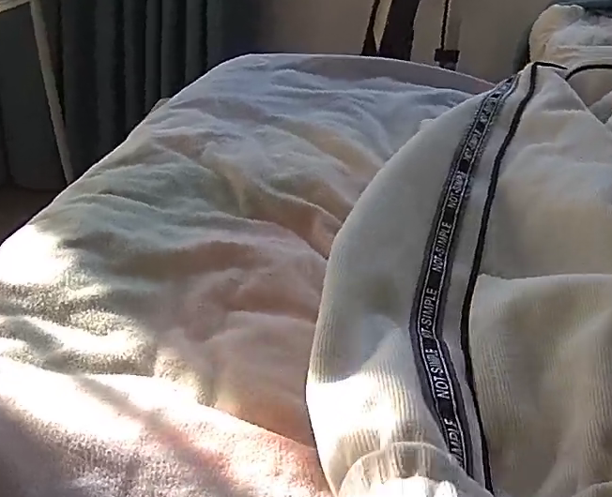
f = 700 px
[request] How far off is the bed at column 107, row 301 from the spot at pixel column 162, row 301 (millimeters)? Answer in JSON.
[reply] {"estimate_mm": 30}
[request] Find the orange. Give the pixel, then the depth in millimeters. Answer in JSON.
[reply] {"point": null, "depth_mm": null}
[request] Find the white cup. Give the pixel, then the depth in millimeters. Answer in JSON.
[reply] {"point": null, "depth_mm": null}
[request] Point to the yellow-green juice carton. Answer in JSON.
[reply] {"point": null}
[request] The spot at pixel column 207, row 55 is how far from the camera (millimeters)? Answer in JSON.
[reply] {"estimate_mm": 1814}
